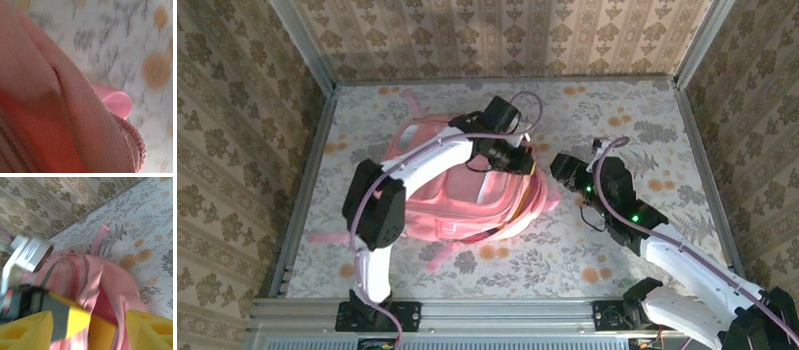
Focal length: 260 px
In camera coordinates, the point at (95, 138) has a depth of 8.0cm.
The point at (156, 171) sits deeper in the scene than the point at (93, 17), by 3.4cm.
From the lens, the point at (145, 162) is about 25.2cm away.
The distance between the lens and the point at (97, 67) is 22.7cm.
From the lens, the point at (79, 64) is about 21.8cm away.
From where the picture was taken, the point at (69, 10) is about 21.4cm away.
